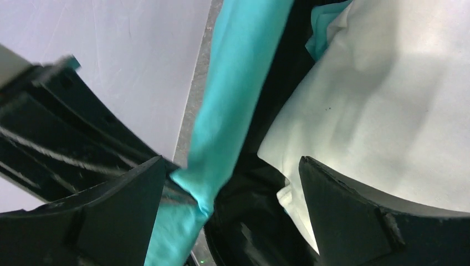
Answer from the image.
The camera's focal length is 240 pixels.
Which side of the image would the white garment located at [377, 100] move toward on its way to the teal cloth located at [238, 83], the left or the right?
Answer: left
Moving the gripper 1 centimeter ahead, are its fingertips carried past the teal cloth located at [238, 83]?
Answer: no
